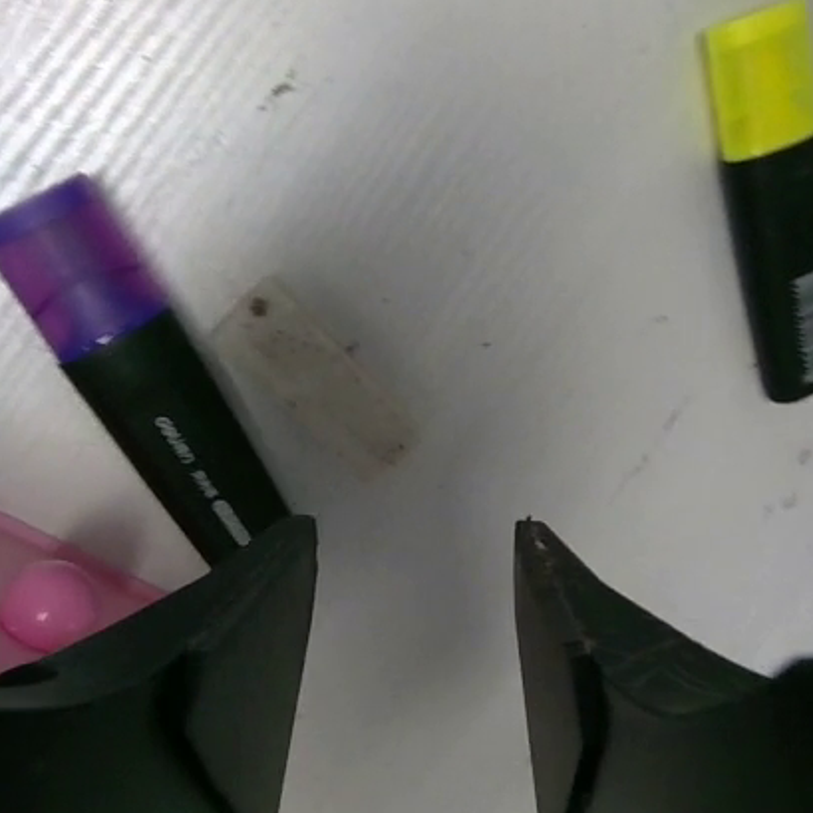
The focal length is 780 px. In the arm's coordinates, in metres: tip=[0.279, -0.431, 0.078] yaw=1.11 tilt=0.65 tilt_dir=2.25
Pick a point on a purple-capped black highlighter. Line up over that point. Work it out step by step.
Purple-capped black highlighter: pixel (60, 247)
Where the gripper would land: (359, 459)
Error right in the picture ≈ -0.062 m
Error up in the picture ≈ 0.052 m
Picture right, in the arm's axes = (cos(yaw), sin(yaw)) = (cos(1.11), sin(1.11)) = (0.445, 0.896)
Picture up, in the arm's axes = (-sin(yaw), cos(yaw)) = (-0.896, 0.445)
Move = error right · picture right + error up · picture up = -0.062 · (0.445, 0.896) + 0.052 · (-0.896, 0.445) = (-0.074, -0.032) m
Target = tip + move = (0.279, -0.431) + (-0.074, -0.032) = (0.205, -0.463) m
Length of the move = √((-0.074)² + (-0.032)²) = 0.081 m
Lined up before the move (within 0.02 m)? 0.081 ≥ 0.02, so no
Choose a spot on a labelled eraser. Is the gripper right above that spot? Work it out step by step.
Labelled eraser: pixel (271, 340)
Where the gripper would land: (359, 459)
Error right in the picture ≈ -0.020 m
Error up in the picture ≈ 0.030 m
Picture right, in the arm's axes = (cos(yaw), sin(yaw)) = (cos(1.11), sin(1.11)) = (0.445, 0.896)
Picture up, in the arm's axes = (-sin(yaw), cos(yaw)) = (-0.896, 0.445)
Move = error right · picture right + error up · picture up = -0.020 · (0.445, 0.896) + 0.030 · (-0.896, 0.445) = (-0.036, -0.005) m
Target = tip + move = (0.279, -0.431) + (-0.036, -0.005) = (0.243, -0.436) m
Length of the move = √((-0.036)² + (-0.005)²) = 0.036 m
Lined up (within 0.02 m)? 0.036 ≥ 0.02, so no
